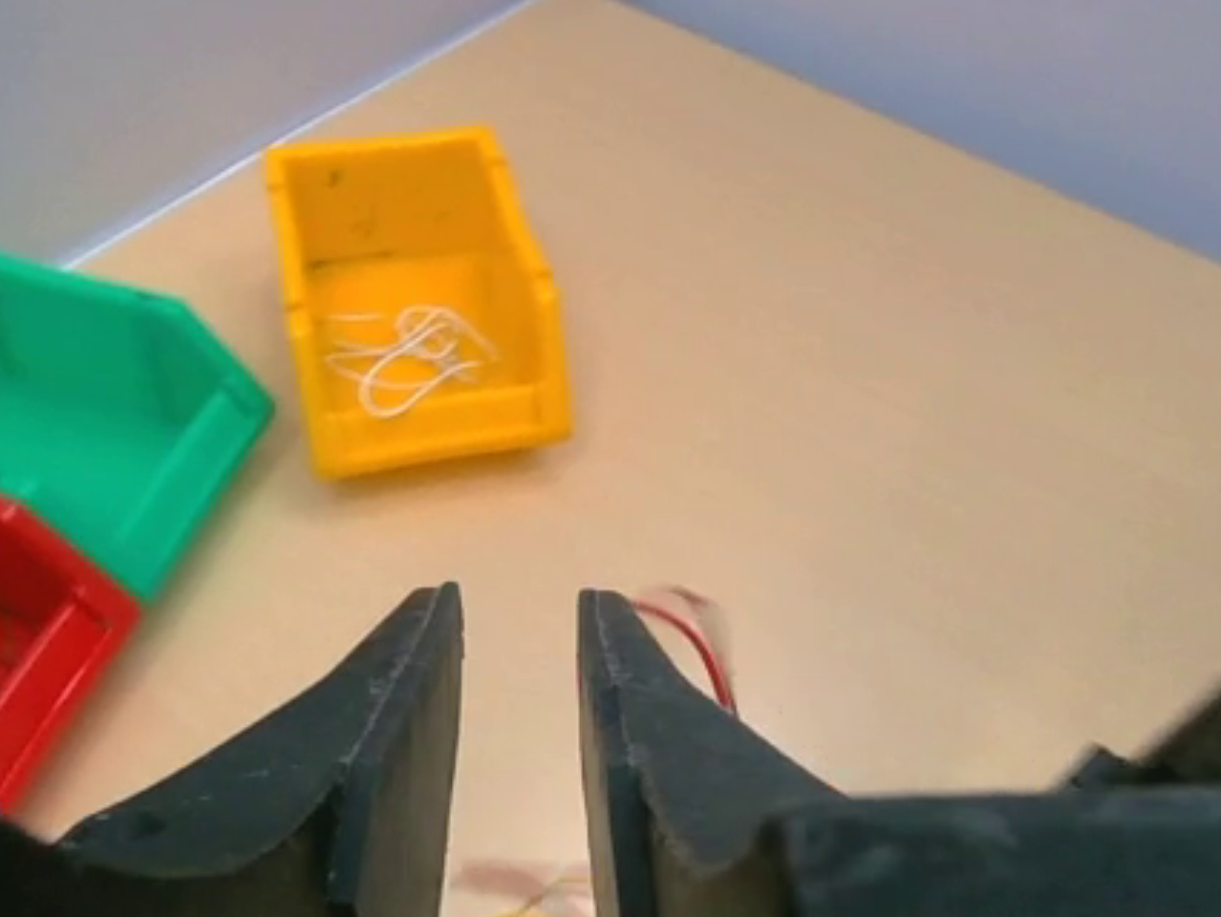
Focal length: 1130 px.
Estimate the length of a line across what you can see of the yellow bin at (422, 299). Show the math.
Real size: about 12.0 cm
Edge pixels: (285, 316), (548, 273)
Size in pixels = sqrt((548 - 285)^2 + (316 - 273)^2) = 266 px
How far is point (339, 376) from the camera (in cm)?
56.0
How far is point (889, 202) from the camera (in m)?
0.703
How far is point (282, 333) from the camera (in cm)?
59.8
